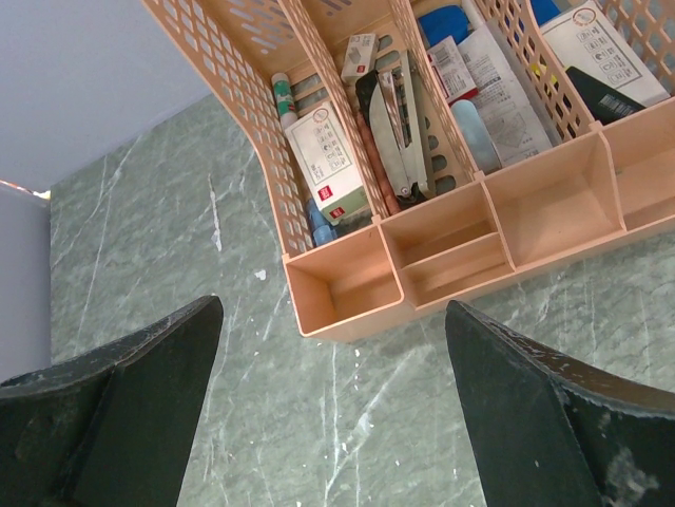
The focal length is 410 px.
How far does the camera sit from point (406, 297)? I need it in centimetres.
29.9 cm

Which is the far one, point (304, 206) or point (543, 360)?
point (304, 206)

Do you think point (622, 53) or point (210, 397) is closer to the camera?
point (622, 53)

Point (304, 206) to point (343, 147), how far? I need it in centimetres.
7.3 cm

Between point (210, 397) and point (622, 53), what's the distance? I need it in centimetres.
48.4 cm

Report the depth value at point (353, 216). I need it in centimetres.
40.2 cm

